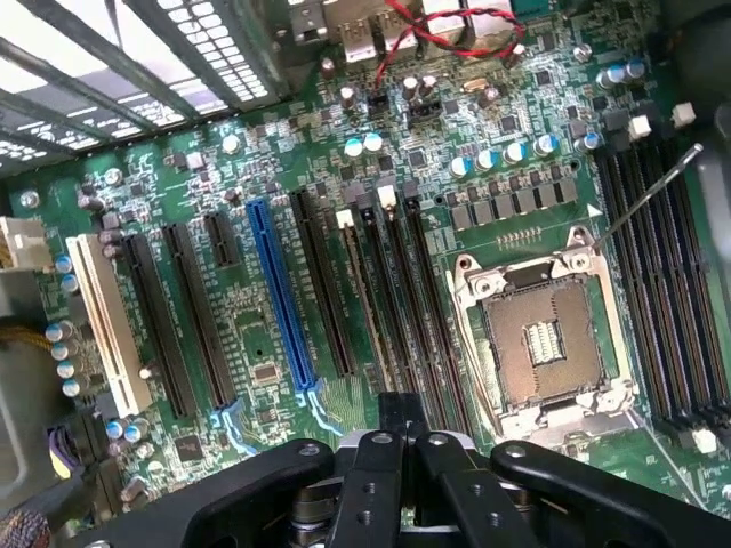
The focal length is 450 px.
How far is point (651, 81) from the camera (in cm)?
21.1
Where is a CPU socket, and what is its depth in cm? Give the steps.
Position in the image: (543, 337)
Opposite edges: (524, 262), (566, 435)
Span in pixels = √((566 - 524)² + (435 - 262)²) = 178 px
Real span ≈ 8.5 cm
Distance = focal length · real span / span in pixels = 450 · 8.5 / 178 = 21.5 cm
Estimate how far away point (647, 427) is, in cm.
22.1
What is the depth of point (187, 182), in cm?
21.4
